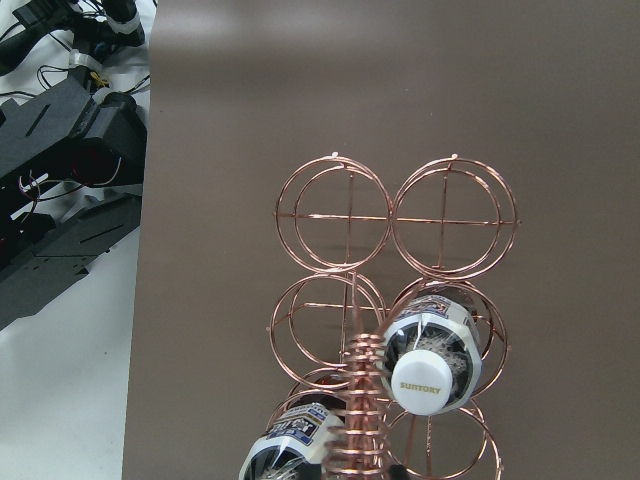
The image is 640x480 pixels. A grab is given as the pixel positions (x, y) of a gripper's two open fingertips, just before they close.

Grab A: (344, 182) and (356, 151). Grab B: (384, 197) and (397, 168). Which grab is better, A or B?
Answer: A

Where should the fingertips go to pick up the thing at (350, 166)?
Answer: [[346, 182], [358, 153]]

